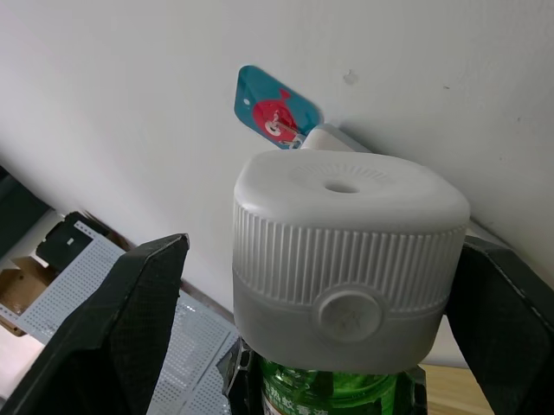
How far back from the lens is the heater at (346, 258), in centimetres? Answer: The depth is 6.7 cm.
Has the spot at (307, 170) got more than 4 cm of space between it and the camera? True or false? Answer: true
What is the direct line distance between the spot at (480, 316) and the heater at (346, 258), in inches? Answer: It's about 1.5 in.
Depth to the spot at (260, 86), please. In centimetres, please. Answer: Depth: 21.6 cm.
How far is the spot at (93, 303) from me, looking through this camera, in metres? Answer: The depth is 0.064 m.
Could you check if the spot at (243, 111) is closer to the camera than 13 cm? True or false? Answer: false
